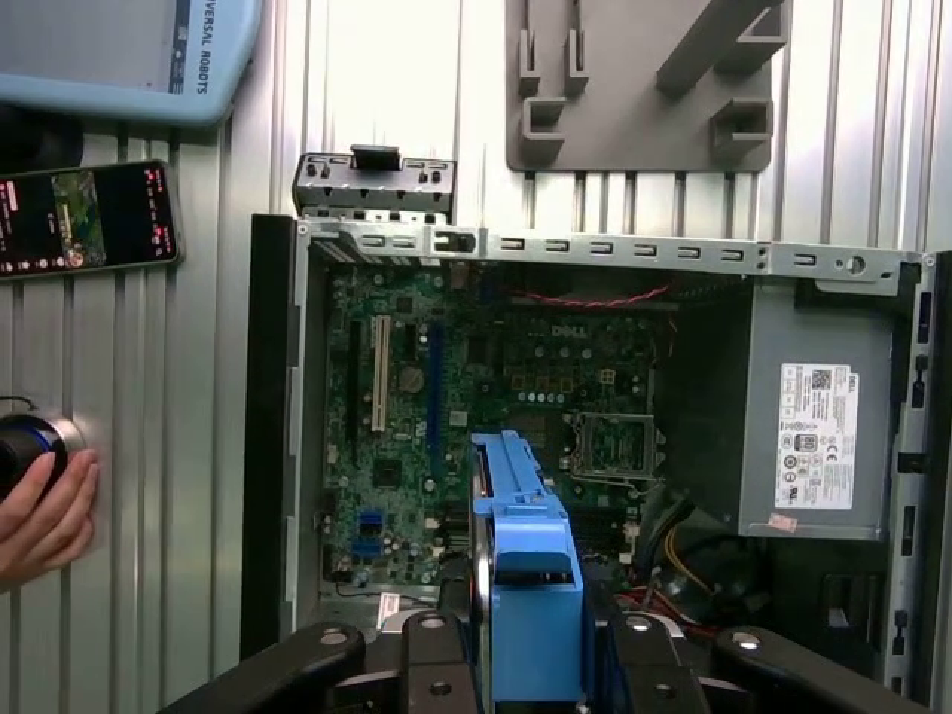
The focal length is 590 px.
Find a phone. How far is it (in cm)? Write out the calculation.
Location: (100, 216)
Edges: (82, 169), (92, 269)
Size in pixels = sqrt((92 - 82)^2 + (269 - 169)^2) = 100 px
Physical size ≈ 7.6 cm
Distance = focal length * physical size / size in pixels = 590 * 7.6 / 100 = 44.8 cm
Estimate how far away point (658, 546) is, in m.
0.465
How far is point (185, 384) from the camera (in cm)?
46.4
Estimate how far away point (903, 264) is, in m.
0.297
